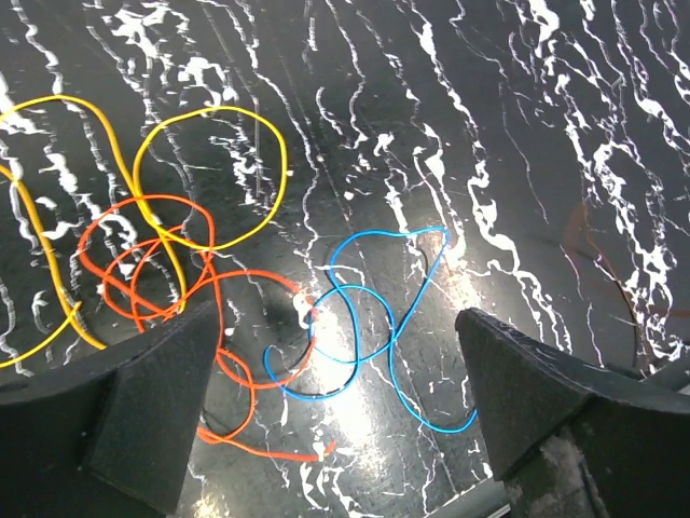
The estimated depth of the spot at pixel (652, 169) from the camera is 40.5 cm.
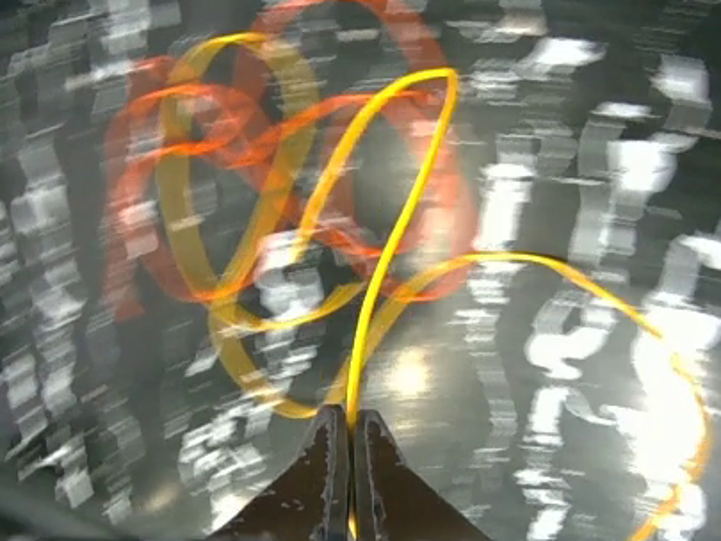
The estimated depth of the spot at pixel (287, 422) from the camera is 34.4 cm.
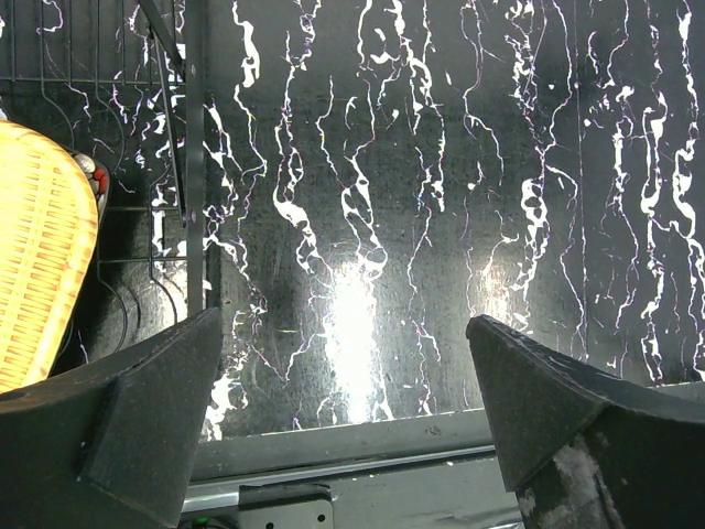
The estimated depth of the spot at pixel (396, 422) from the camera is 36.4 cm.
